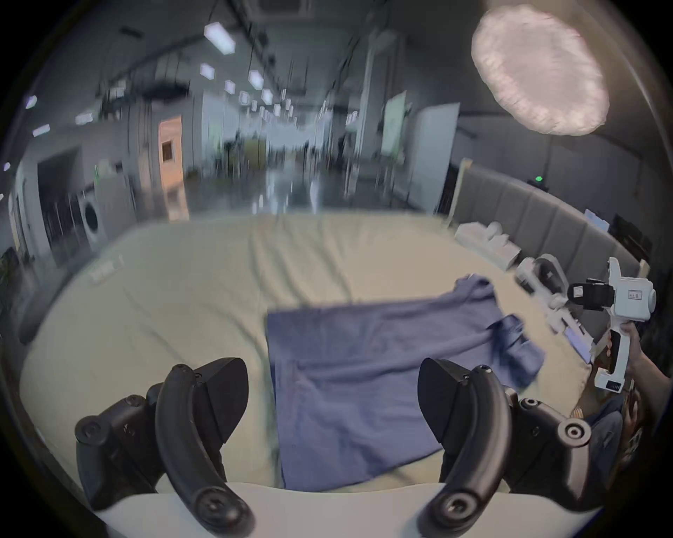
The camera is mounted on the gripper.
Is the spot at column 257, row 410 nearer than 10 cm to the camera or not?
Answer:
No
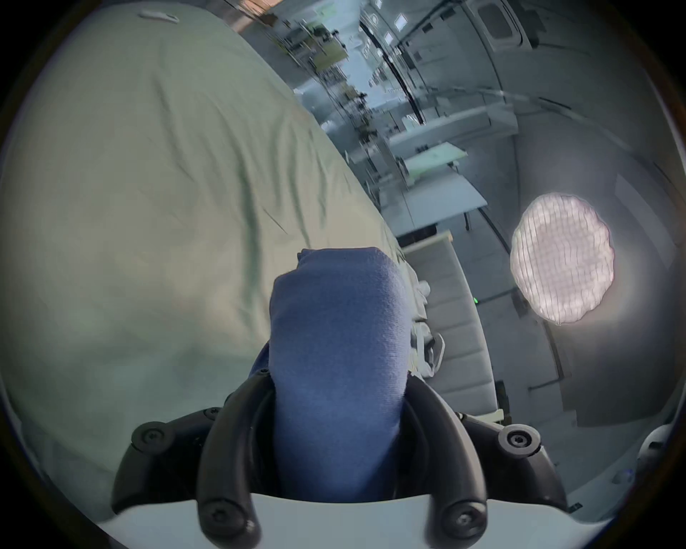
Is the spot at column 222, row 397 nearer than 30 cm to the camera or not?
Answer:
Yes
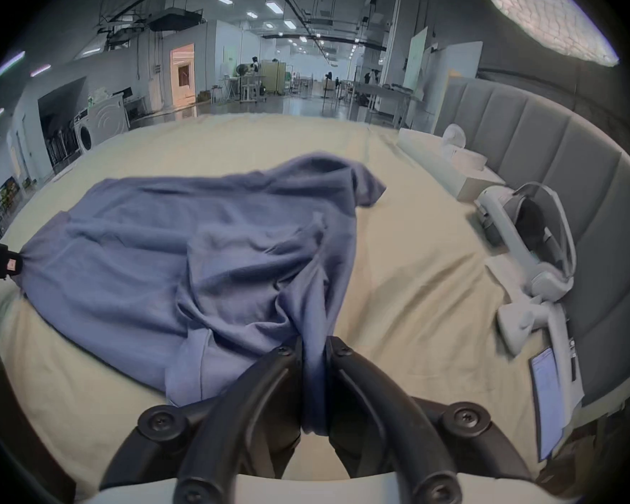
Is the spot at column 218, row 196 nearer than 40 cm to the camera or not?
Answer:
Yes
